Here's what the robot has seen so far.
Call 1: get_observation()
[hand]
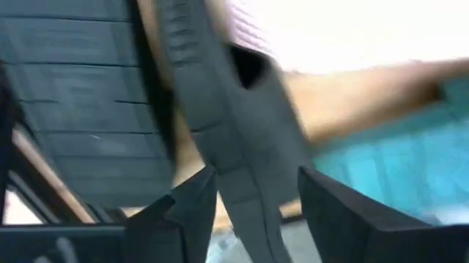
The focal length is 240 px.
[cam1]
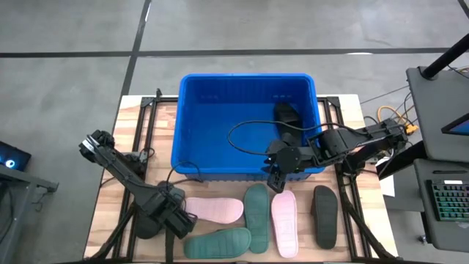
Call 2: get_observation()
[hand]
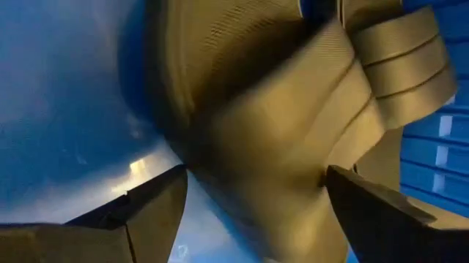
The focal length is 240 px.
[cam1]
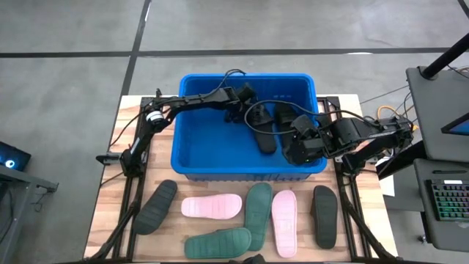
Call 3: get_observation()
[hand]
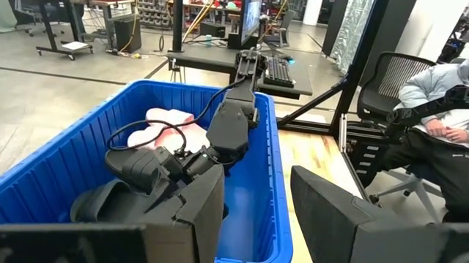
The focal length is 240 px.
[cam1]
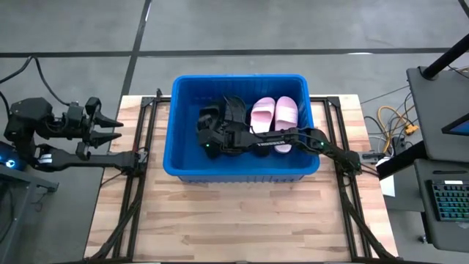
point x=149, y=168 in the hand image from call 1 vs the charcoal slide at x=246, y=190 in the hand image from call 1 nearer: the charcoal slide at x=246, y=190 in the hand image from call 1
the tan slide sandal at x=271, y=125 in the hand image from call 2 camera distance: 9 centimeters
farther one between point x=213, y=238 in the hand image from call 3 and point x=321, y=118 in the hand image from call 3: point x=321, y=118 in the hand image from call 3
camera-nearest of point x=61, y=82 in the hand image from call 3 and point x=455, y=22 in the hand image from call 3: point x=61, y=82 in the hand image from call 3
